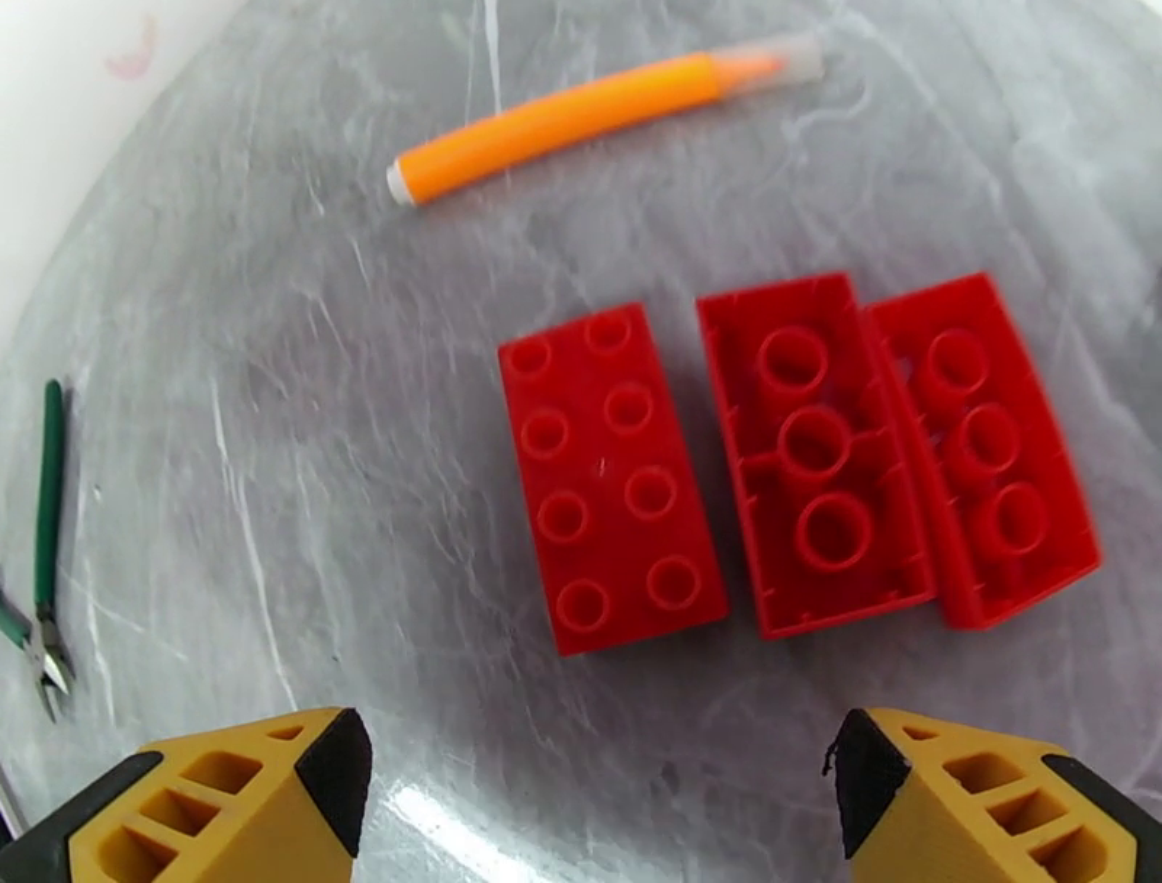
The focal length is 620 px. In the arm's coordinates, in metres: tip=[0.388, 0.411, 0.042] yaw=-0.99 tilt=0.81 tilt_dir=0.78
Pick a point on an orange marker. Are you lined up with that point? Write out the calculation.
Orange marker: pixel (581, 124)
Where the gripper would land if lowered vertically: (637, 725)
Offset right in the image ≈ -0.008 m
Offset up in the image ≈ 0.150 m
Image right, in the arm's axes = (cos(yaw), sin(yaw)) = (cos(-0.99), sin(-0.99)) = (0.549, -0.836)
Image up, in the arm's axes = (-sin(yaw), cos(yaw)) = (0.836, 0.549)
Move = offset right × image right + offset up × image up = -0.008 × (0.549, -0.836) + 0.150 × (0.836, 0.549) = (0.121, 0.089) m
Goal = tip + move = (0.388, 0.411) + (0.121, 0.089) = (0.509, 0.500) m
Length of the move = √(0.121² + 0.089²) = 0.150 m
Lined up (within 0.02 m)? 0.150 ≥ 0.02, so no
